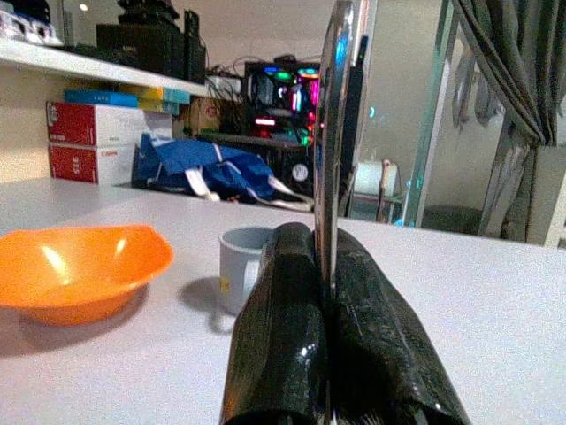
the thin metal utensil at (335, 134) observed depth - 5.7 centimetres
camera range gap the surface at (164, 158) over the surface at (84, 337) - 63.1 centimetres
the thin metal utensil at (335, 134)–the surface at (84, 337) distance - 35.6 centimetres
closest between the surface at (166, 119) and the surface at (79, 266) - the surface at (79, 266)
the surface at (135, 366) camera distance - 30.1 centimetres
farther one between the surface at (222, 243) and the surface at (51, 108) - the surface at (51, 108)
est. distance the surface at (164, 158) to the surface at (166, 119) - 29.4 centimetres
